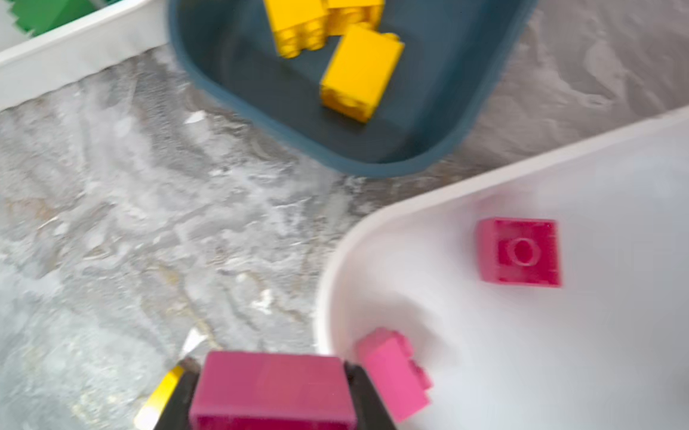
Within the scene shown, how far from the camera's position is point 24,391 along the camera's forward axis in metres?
0.225

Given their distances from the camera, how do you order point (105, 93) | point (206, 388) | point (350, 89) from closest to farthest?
point (206, 388), point (350, 89), point (105, 93)

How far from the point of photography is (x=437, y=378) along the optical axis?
24.5 centimetres

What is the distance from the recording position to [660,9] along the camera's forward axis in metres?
0.275

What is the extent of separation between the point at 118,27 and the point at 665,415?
0.348 meters

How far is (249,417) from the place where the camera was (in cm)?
7.7

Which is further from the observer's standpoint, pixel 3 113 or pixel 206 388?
pixel 3 113

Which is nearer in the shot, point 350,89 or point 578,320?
point 350,89

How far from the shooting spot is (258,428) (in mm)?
79

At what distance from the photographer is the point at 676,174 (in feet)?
0.859

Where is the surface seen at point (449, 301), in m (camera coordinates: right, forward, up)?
(0.056, 0.249, -0.044)

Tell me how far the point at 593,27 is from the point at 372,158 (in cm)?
15.7

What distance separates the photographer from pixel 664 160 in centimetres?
25.9

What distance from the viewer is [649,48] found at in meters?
0.272

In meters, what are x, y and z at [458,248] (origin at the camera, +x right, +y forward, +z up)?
(0.062, 0.251, -0.017)

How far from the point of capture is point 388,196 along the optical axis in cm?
25.3

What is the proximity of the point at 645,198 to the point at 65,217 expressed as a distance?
346 mm

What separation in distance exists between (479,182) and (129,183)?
20.3 centimetres

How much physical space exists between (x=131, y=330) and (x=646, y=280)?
29.1 cm

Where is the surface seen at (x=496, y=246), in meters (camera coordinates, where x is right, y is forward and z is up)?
(0.077, 0.235, -0.014)

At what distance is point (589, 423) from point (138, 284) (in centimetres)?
25.7

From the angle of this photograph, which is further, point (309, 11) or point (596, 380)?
point (596, 380)

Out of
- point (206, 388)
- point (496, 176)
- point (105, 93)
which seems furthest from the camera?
point (105, 93)
